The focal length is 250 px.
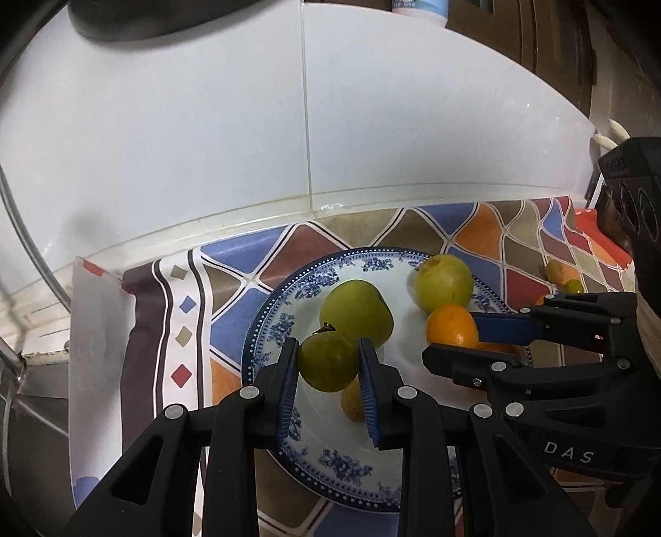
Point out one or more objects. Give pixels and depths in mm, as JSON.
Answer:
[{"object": "small green fruit", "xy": [328, 361], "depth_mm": 99}, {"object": "larger green fruit", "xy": [356, 312], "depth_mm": 151}]

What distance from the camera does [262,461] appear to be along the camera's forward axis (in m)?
0.119

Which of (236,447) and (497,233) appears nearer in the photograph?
(236,447)

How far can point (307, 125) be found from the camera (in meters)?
0.184

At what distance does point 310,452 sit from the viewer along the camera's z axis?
0.118 metres

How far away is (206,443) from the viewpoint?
0.205 ft

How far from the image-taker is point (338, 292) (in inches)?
6.32

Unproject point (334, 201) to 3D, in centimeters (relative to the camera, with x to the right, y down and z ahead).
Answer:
(0.7, -7.8, 24.2)

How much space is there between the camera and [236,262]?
0.703ft

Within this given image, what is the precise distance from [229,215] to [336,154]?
11.3 cm

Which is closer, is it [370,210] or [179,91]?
[179,91]

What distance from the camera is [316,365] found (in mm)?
99

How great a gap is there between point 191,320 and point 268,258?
89mm

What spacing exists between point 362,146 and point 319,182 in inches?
2.09

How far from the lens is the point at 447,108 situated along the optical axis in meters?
0.195

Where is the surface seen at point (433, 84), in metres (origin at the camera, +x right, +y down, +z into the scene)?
(0.103, -0.190, 0.176)

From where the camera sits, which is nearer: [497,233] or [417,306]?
[417,306]

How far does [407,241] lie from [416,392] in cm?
19.8
